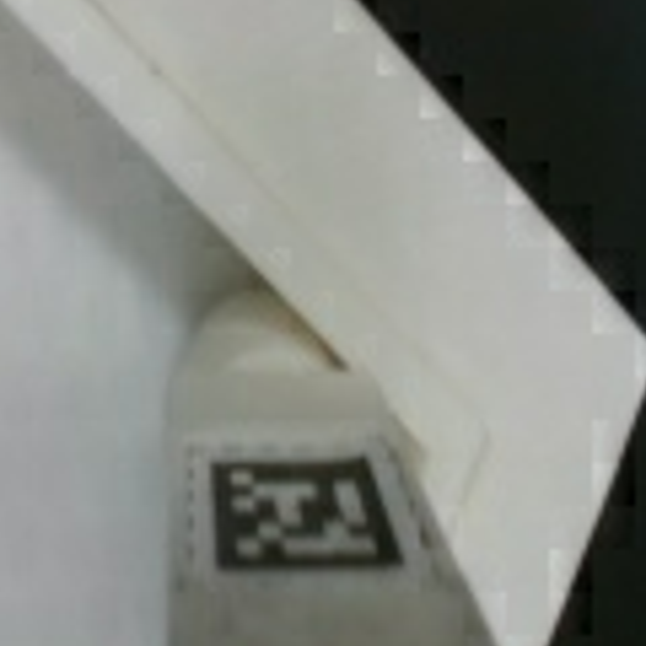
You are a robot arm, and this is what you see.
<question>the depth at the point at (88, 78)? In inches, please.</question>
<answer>Around 4.8 in</answer>
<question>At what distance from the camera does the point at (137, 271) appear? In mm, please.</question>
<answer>Around 153 mm</answer>
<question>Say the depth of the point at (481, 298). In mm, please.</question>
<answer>Around 136 mm</answer>
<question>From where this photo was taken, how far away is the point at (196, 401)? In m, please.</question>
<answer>Around 0.126 m</answer>
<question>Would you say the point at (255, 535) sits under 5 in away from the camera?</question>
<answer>Yes</answer>
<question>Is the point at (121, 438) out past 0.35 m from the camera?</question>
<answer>No</answer>
